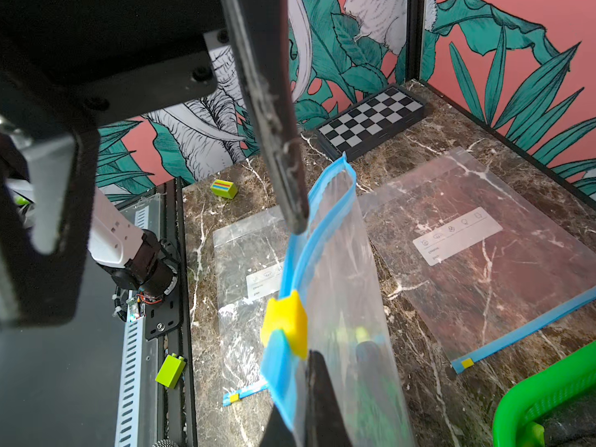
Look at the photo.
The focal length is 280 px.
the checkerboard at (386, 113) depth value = 26.0 in
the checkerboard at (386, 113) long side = 9.8 in
